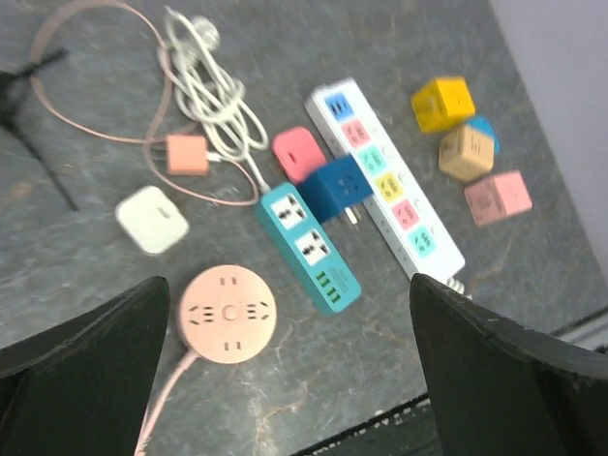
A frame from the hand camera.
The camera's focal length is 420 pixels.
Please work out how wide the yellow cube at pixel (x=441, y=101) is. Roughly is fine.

approximately 8 cm

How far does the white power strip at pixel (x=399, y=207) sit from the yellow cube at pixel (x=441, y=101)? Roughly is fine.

approximately 18 cm

